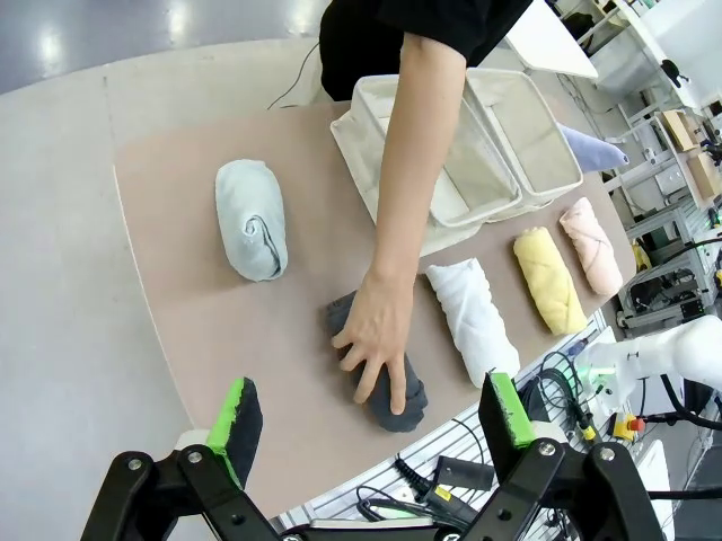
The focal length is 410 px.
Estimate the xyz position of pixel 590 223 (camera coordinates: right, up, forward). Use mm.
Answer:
(530, 119, 831)

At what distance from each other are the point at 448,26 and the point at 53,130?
1.63 meters

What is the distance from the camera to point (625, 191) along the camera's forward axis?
9.995ft

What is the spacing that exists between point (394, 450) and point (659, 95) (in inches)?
200.96

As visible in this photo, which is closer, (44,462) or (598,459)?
(598,459)

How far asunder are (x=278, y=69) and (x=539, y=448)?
2.04 metres

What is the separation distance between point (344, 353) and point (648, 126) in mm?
4767

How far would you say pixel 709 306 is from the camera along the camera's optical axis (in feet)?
5.96

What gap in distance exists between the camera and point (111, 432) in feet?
3.69

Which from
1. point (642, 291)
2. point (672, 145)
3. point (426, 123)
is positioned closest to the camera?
point (426, 123)

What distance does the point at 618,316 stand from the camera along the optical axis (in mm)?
2389

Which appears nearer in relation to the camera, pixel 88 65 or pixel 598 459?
pixel 598 459

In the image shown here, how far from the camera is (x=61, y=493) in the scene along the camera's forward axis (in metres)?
0.98

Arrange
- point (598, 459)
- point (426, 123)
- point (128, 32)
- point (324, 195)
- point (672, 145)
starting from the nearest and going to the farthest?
point (598, 459), point (426, 123), point (324, 195), point (128, 32), point (672, 145)

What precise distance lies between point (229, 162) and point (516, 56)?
3158 mm

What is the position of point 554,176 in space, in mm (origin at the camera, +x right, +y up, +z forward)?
(428, 218, 811)

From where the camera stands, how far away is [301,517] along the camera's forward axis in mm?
620

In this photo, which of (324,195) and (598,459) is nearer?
(598,459)

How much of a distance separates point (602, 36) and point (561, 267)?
4280mm

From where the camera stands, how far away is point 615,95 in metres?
3.73

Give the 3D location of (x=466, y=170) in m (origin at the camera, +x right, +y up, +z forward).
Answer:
(0.198, 0.195, 0.725)

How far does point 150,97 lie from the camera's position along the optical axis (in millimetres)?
1487

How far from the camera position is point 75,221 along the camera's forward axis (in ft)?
4.08
